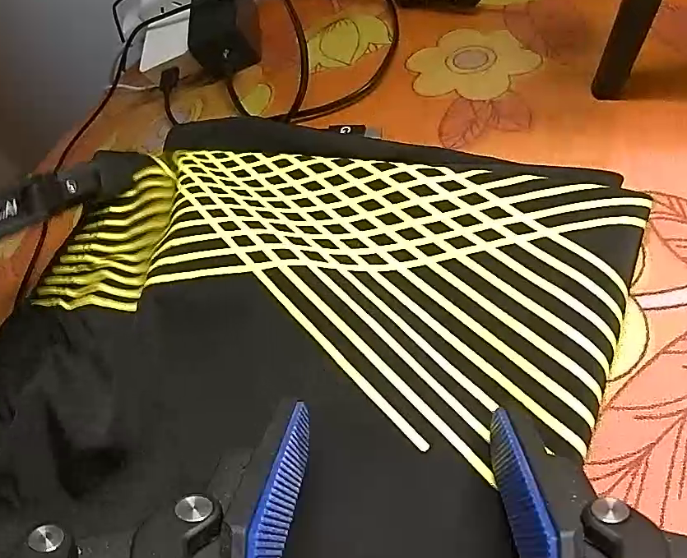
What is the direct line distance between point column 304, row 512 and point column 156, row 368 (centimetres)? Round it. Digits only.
8

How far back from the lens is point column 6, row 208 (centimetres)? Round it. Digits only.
14

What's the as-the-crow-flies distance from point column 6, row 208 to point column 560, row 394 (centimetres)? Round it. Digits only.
18

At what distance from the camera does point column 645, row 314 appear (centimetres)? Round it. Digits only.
12

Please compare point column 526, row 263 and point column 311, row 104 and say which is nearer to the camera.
point column 526, row 263

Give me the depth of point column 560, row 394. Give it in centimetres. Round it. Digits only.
11

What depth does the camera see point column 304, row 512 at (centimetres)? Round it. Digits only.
12

